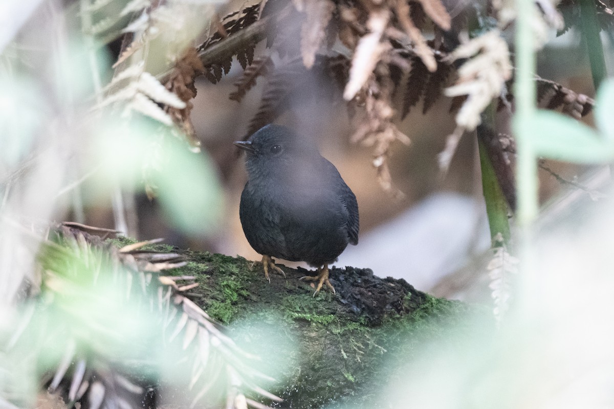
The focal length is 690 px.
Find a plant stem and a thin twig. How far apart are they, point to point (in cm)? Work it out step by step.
Plant stem: pixel (493, 196), depth ≈ 42.7 cm
Thin twig: pixel (229, 45), depth ≈ 38.7 cm
Gap in the image plane ≈ 17.9 cm
Depth gap = 42.7 - 38.7 = 4.0 cm
Total distance = √(gap in the image plane² + depth gap²) = √(17.9² + 4.0²) = 18.3 cm
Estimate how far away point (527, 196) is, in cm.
21.4
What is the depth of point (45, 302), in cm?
25.6
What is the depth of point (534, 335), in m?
0.23
